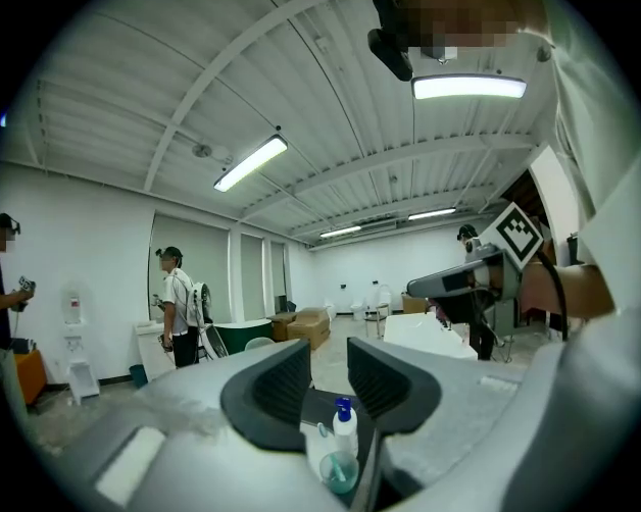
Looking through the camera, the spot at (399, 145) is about 1.6 m away.
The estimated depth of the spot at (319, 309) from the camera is 3.1 m.
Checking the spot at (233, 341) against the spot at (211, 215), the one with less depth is the spot at (233, 341).
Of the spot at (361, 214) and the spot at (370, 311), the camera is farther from the spot at (370, 311).
